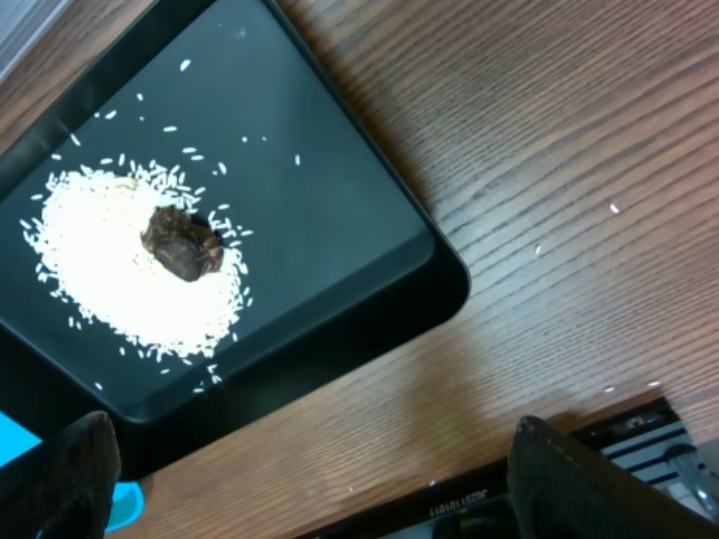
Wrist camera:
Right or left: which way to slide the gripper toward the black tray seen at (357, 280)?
right
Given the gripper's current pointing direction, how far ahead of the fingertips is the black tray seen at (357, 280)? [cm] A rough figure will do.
18
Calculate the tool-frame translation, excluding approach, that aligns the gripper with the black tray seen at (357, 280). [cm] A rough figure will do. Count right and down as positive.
3, 6
